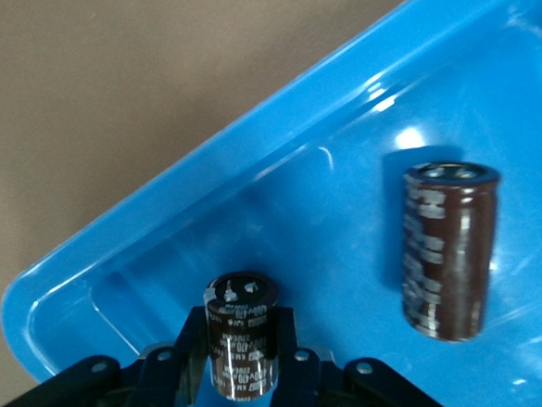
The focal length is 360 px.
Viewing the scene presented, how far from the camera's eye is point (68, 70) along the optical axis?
0.457 feet

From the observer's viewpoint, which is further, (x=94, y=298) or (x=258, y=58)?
(x=94, y=298)

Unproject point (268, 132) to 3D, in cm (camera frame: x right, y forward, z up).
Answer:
(-0.1, 10.8, 2.1)

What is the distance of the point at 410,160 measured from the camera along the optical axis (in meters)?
0.139

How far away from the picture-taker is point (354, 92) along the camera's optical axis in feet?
0.337

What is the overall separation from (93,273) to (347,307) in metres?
0.109

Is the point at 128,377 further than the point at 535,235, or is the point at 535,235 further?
the point at 535,235

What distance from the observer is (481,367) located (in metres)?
0.171

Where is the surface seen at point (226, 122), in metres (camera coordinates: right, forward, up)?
(-0.018, 0.142, 0.032)

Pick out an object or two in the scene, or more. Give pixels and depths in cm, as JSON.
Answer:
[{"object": "dark capacitor", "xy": [241, 336], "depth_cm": 13.7}]

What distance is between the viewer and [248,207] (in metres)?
0.150

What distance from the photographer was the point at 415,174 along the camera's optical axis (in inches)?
4.96

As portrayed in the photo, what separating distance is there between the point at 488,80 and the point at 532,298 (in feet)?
0.318

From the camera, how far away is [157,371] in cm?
10.8

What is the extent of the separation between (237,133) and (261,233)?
5.6cm

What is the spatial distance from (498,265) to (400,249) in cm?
4.2

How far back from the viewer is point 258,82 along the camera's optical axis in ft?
0.444

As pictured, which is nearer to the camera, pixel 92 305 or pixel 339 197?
pixel 339 197
